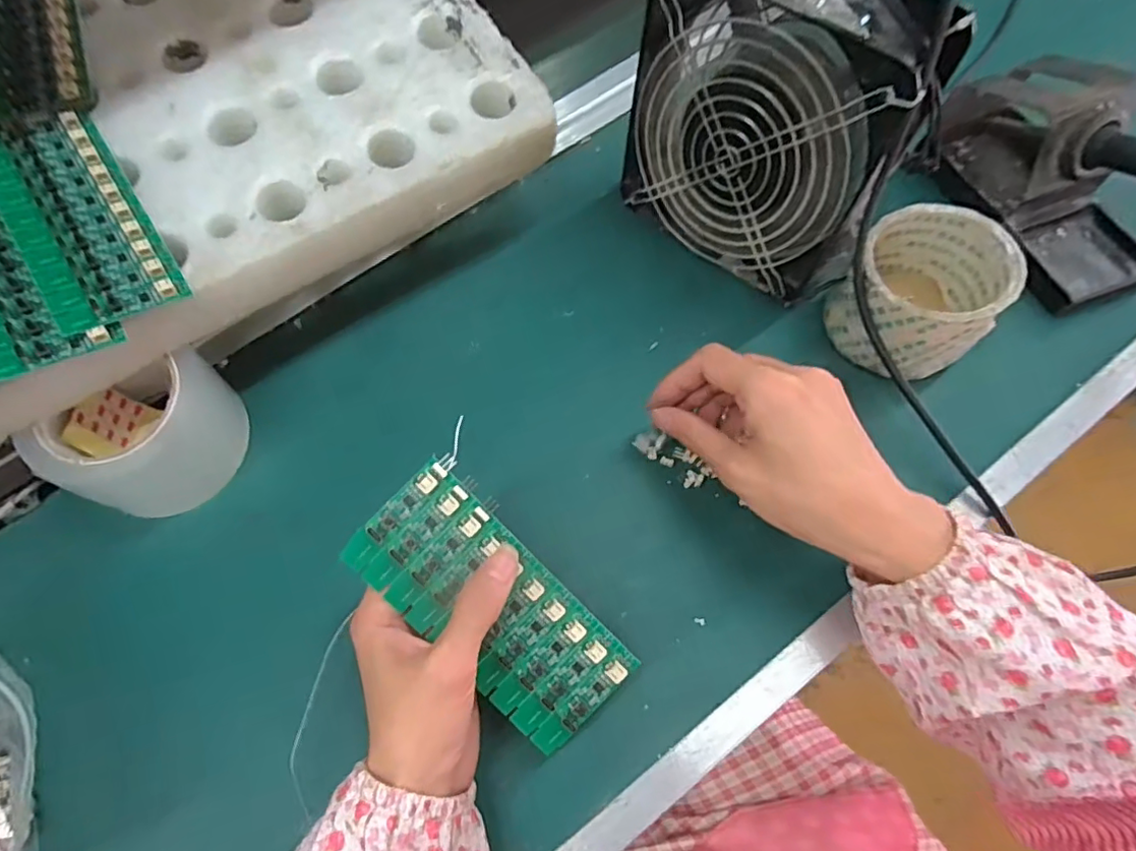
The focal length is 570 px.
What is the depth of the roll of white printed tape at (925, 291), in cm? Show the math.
Opposite edges: (976, 211), (870, 372)
True size ≈ 11.6 cm
Size in the image = √((976 - 870)² + (372 - 211)²) = 193 px
Distance from the camera = focal length × true size / size in the image = 570 × 11.6 / 193 = 34.3 cm
